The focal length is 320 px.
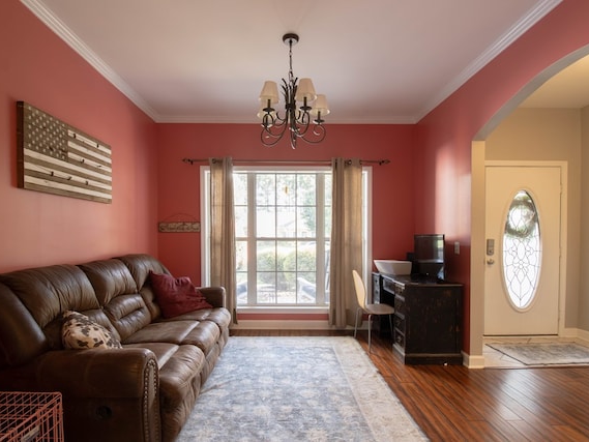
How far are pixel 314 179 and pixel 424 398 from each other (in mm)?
2943

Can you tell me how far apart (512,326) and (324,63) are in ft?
12.5

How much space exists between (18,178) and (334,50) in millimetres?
2495

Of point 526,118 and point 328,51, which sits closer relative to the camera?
point 328,51

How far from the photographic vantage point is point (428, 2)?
2150 mm

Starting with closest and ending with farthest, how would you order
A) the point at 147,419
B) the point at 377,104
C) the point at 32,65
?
the point at 147,419 < the point at 32,65 < the point at 377,104

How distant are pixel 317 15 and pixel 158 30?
1.22 metres

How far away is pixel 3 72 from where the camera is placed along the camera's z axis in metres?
1.97

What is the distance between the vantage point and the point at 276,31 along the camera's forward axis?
2.49m

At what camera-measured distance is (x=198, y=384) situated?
7.87ft

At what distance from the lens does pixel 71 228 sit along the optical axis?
2.62 meters

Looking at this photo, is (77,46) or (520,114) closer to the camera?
(77,46)

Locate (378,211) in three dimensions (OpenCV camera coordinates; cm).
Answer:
(117, -13, 443)

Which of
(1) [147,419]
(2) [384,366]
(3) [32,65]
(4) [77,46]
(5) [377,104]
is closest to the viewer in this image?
(1) [147,419]

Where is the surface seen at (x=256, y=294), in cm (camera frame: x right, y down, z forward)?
(-54, 104, 456)

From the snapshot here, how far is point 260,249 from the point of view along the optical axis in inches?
180

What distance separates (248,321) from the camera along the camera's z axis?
4.44 m

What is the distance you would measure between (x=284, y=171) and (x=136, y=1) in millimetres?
2583

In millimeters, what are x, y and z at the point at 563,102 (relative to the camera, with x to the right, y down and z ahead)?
(3239, -1419, 3787)

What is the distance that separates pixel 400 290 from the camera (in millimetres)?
3379

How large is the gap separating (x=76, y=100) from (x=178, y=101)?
4.49ft

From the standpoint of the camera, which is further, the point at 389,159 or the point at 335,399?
the point at 389,159

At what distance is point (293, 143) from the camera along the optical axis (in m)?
2.60
